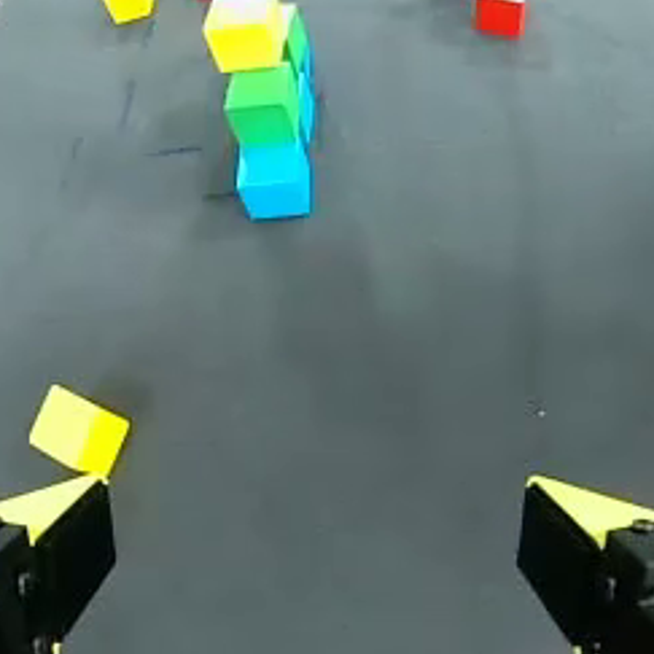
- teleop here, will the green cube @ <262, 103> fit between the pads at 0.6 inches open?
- no
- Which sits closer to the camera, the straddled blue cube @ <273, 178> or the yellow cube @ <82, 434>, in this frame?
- the yellow cube
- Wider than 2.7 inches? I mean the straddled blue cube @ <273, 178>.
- no
